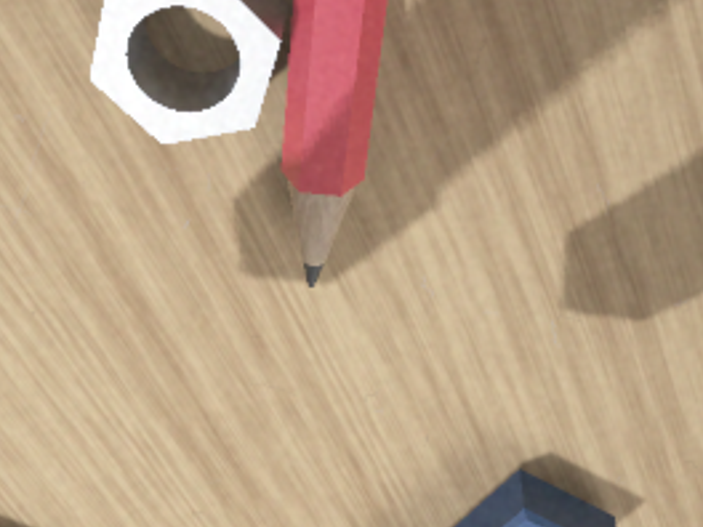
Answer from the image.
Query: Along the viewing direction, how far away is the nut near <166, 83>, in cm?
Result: 11.8
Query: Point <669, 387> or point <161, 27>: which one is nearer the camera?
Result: point <161, 27>
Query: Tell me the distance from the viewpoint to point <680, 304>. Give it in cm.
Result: 14.0
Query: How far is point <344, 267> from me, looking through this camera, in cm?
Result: 13.9
